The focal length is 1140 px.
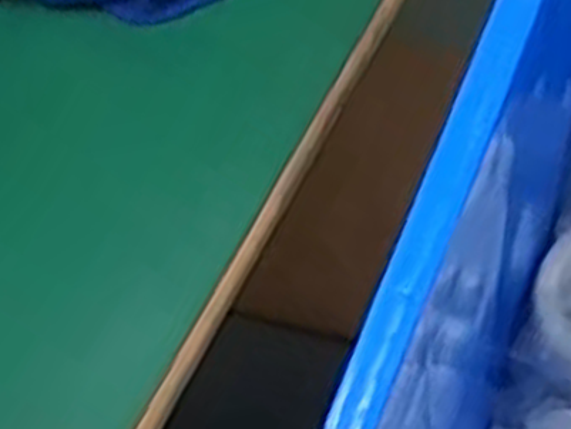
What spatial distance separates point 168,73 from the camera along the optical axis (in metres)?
1.424

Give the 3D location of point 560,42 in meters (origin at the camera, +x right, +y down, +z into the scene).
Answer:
(0.207, -0.129, 0.857)

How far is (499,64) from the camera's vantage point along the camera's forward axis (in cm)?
55.2

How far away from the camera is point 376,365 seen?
46.6 centimetres

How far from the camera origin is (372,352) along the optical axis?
0.466 meters

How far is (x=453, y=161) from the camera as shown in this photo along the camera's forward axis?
522 millimetres

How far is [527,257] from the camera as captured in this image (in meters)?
0.877

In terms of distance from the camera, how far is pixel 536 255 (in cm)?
88.4

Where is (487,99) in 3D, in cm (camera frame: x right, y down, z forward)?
(9.6, -5.5, 54.2)

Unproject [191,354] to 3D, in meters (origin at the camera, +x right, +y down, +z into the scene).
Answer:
(-0.038, 0.056, 0.458)

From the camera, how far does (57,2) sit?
0.572 metres

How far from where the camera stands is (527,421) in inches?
31.93
